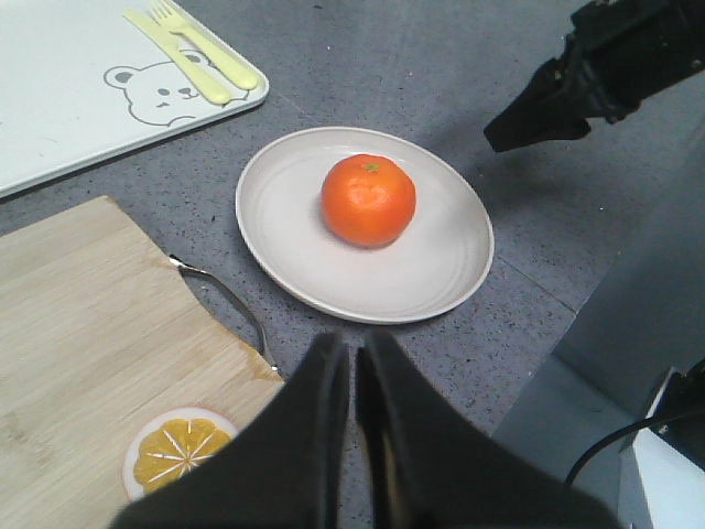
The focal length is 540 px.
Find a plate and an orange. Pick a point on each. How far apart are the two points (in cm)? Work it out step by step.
Plate: at (416, 278), depth ≈ 41.2 cm
Orange: at (368, 195), depth ≈ 38.6 cm
Difference in the image plane ≈ 7.2 cm
Depth difference = 41.2 − 38.6 = 2.6 cm
Straight-line distance = √(difference in the image plane² + depth difference²) = √(7.2² + 2.6²) = 7.7 cm
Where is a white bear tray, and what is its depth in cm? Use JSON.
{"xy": [91, 93], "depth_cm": 46.3}
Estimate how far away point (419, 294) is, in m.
0.40
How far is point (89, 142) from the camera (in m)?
0.42
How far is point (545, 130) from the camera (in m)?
0.38
